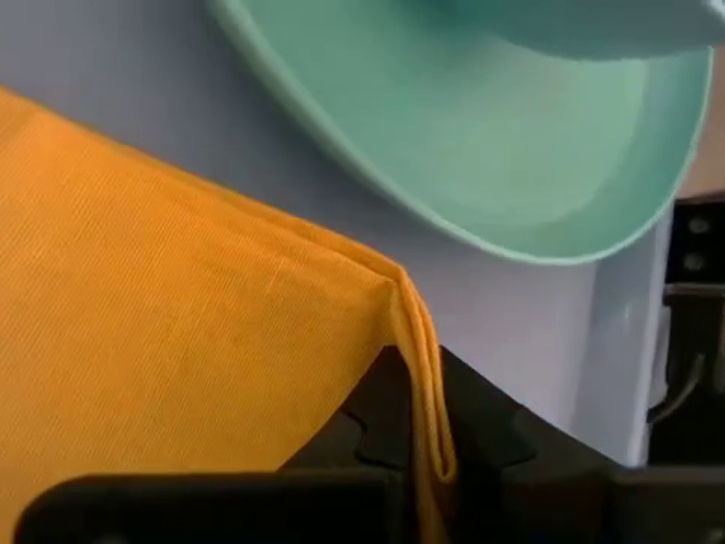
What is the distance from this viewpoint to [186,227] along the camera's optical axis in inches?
4.51

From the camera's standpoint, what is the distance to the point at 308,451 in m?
0.063

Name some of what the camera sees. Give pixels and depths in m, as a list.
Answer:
- napkin (416, 384): 0.089 m

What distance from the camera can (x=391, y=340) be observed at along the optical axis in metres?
0.116

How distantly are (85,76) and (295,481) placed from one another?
107mm

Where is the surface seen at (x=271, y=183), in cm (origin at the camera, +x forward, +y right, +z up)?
(13.2, -2.5, 2.4)

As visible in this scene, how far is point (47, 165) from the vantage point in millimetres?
102

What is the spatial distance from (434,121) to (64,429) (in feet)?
0.419

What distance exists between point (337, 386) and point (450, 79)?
0.342ft

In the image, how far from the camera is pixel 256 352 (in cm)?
11.7

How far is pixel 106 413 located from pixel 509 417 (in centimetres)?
8.2

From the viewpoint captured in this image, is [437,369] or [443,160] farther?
[443,160]

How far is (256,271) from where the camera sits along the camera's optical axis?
0.119 m

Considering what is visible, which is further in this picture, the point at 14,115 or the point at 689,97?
the point at 689,97

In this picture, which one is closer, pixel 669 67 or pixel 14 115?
pixel 14 115

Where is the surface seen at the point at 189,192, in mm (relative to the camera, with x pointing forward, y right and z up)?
(116, -41, 19)

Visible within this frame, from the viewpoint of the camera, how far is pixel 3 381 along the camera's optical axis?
0.094m

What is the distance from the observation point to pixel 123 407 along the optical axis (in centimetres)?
10.4
